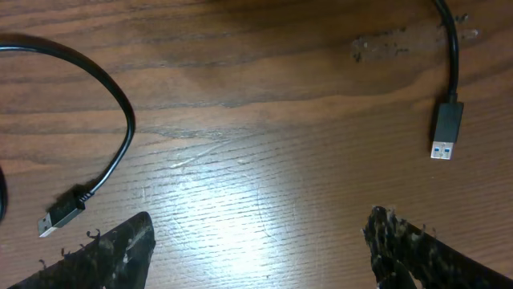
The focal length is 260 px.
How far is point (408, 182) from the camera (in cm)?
19.4
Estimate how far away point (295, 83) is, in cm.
16.6
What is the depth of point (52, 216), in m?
0.17
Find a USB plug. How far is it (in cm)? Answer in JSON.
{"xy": [451, 108], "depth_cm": 16.9}
